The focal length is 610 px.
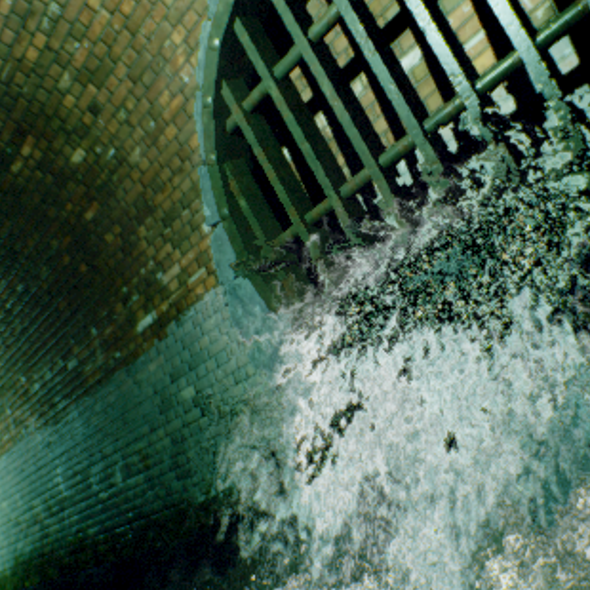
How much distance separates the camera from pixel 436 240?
9.56 feet

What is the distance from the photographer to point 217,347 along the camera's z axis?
4.70 m

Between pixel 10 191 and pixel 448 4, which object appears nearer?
pixel 448 4

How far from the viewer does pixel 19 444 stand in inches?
319

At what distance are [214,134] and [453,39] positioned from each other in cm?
149

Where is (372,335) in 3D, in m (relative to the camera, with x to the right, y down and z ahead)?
(0.43, 0.21, 3.24)

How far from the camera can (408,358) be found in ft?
10.9

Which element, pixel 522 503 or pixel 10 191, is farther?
pixel 10 191

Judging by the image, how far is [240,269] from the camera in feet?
12.9

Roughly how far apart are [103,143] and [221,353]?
198 cm

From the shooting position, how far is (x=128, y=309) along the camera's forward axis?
5686 millimetres

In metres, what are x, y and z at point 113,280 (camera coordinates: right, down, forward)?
(-1.60, -0.14, 5.80)

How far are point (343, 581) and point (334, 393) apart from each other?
0.94 m

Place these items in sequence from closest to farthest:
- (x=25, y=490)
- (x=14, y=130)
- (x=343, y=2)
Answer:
(x=343, y=2), (x=14, y=130), (x=25, y=490)

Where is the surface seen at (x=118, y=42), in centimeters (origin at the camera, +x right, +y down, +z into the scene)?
(-121, -179, 444)

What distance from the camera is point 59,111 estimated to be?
16.8ft

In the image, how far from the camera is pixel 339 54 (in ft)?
11.3

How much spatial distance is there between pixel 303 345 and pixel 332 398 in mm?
346

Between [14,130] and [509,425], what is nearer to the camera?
[509,425]

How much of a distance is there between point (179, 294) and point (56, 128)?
1728mm

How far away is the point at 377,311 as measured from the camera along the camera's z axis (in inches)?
136

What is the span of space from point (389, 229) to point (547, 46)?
1.34m

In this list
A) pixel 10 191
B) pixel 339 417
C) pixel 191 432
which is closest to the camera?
pixel 339 417
